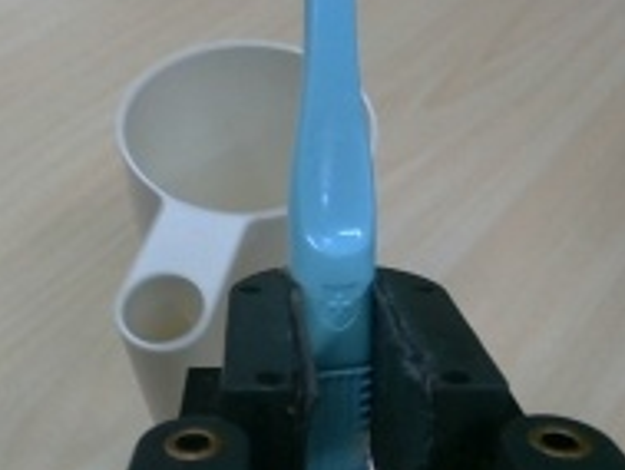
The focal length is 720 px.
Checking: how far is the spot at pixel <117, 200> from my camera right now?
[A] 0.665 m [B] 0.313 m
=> B
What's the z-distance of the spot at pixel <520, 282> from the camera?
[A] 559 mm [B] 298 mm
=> B
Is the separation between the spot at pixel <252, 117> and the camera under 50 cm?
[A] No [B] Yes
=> B
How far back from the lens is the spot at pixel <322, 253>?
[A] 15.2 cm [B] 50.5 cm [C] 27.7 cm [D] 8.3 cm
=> D
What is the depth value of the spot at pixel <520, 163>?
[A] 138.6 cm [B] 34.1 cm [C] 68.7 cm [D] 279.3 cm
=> B
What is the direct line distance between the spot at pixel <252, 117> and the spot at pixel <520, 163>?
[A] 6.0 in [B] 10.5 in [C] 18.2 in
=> A
